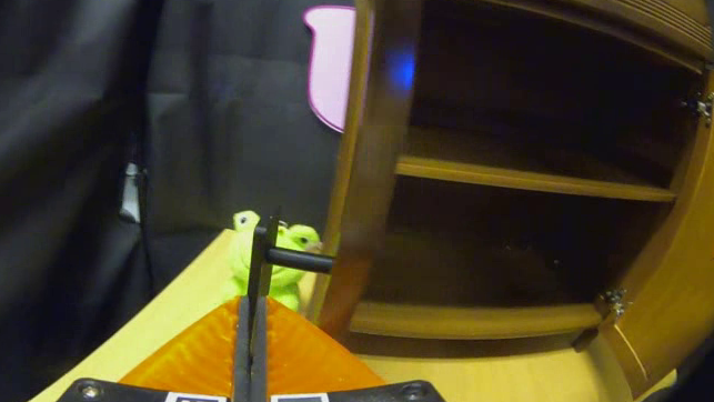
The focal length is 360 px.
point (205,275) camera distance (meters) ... 0.612
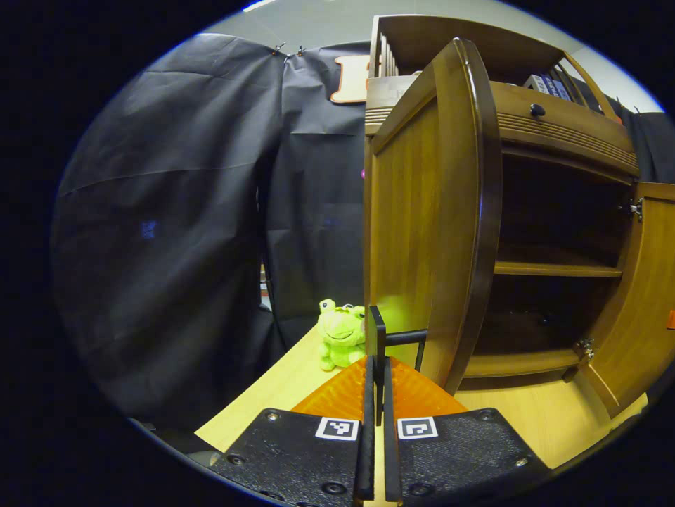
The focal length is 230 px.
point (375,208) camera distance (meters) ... 0.314
